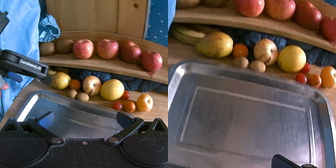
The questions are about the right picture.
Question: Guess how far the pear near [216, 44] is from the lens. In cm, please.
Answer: 30.1cm

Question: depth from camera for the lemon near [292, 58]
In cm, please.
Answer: 32.7cm

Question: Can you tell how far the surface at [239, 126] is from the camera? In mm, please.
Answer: 249mm

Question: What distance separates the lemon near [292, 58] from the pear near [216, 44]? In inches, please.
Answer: 5.8in

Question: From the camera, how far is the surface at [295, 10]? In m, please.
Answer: 0.364m

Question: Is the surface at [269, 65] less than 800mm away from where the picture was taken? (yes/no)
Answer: yes

